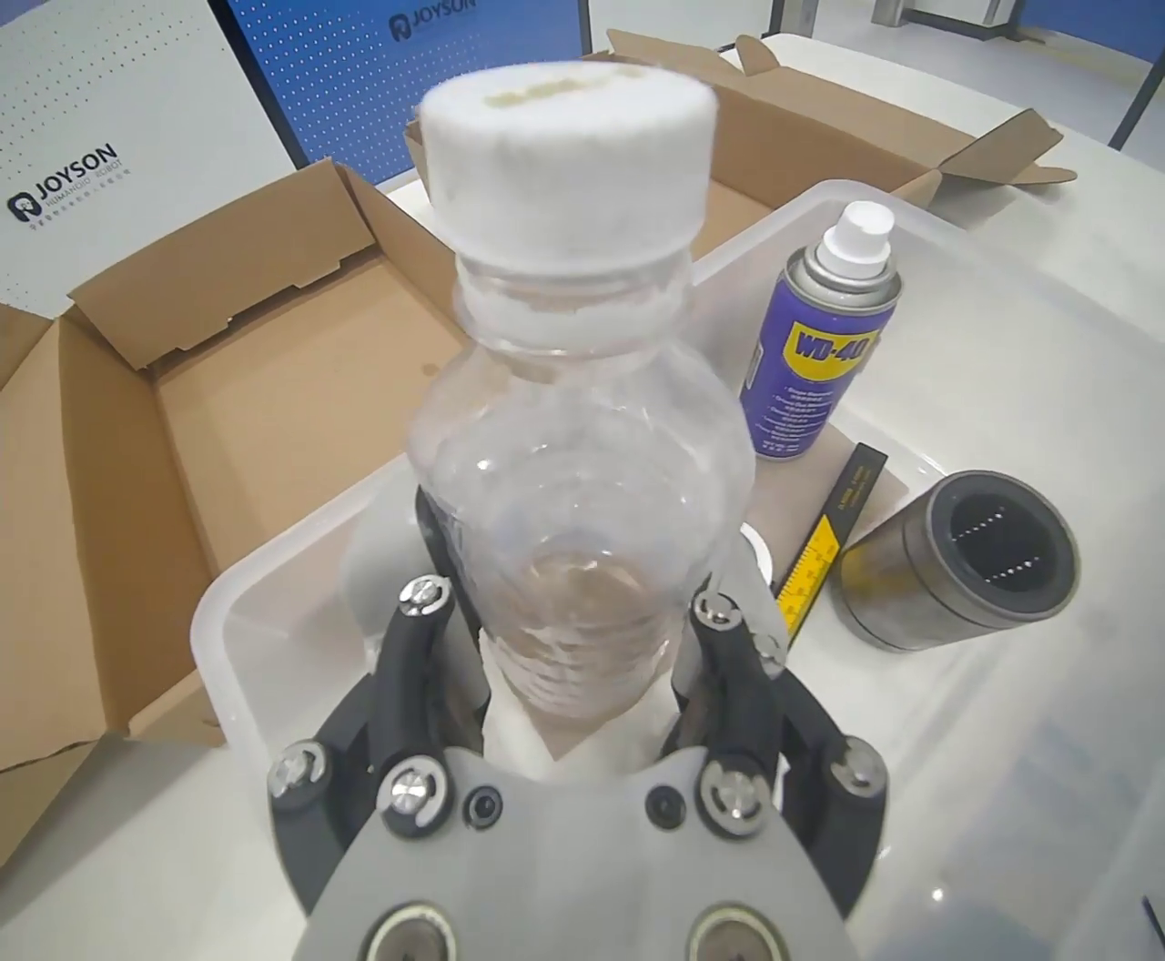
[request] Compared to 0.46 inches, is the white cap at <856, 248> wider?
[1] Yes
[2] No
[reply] [1] Yes
